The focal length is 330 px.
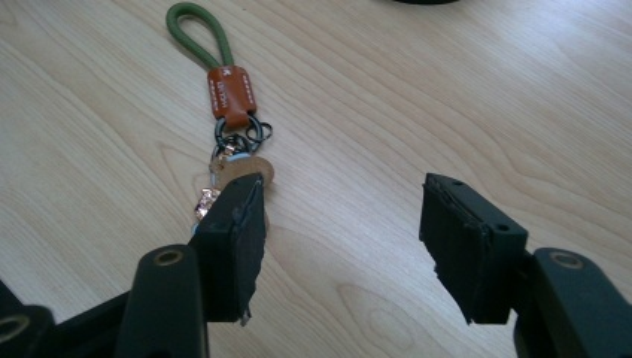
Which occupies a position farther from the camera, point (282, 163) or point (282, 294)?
point (282, 163)

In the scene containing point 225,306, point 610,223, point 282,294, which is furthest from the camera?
point 610,223

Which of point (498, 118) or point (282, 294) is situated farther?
point (498, 118)

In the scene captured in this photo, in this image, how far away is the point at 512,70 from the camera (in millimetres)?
220

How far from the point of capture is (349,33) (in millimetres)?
225

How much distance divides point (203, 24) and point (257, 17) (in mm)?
37

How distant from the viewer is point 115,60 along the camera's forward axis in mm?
209

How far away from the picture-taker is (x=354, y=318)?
6.36 inches

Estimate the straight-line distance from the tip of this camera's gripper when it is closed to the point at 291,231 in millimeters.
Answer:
70

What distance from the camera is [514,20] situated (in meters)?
0.24

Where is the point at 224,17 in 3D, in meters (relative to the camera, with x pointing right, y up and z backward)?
(-0.064, 0.113, -0.226)

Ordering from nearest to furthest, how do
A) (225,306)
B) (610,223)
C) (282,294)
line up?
(225,306) < (282,294) < (610,223)

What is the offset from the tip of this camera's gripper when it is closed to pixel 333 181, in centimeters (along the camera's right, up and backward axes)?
(0.1, 0.5, -7.4)

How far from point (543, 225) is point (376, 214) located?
3.78 inches

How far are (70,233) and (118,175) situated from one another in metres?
0.04

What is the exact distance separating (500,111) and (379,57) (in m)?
0.09

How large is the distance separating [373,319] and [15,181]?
208mm

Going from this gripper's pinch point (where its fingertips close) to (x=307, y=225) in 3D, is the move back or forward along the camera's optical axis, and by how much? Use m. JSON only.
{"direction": "forward", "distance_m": 0.064}

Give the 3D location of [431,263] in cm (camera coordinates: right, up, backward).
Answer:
(6.2, -4.5, -17.3)

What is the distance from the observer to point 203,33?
220mm

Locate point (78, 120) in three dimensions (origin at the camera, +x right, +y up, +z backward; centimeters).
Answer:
(-14.3, 3.5, -19.3)

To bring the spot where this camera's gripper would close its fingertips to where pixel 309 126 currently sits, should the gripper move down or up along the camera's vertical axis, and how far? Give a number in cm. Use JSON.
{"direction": "up", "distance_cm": 3.9}

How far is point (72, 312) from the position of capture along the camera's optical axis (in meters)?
0.16

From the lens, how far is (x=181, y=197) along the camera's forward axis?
0.588 feet

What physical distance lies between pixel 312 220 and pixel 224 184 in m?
0.05

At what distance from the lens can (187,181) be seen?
183 mm
